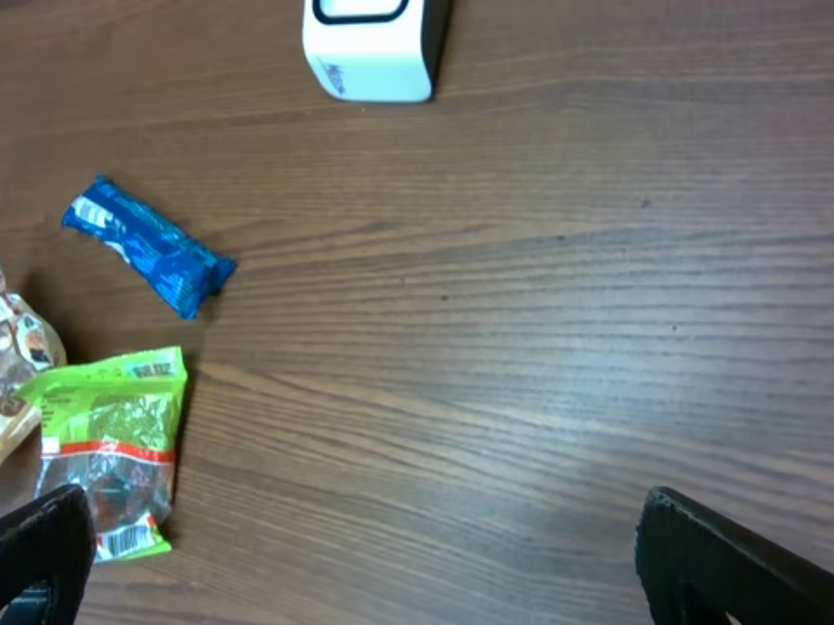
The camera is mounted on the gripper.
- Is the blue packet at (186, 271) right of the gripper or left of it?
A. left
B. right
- A.
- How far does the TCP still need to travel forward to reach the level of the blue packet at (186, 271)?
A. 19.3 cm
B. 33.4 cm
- B.
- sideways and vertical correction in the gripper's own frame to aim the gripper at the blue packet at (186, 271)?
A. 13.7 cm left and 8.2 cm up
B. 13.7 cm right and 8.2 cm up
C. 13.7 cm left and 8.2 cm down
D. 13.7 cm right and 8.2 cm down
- C.
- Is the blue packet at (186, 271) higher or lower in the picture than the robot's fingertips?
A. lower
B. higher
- B.
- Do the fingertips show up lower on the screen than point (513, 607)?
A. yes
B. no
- B.
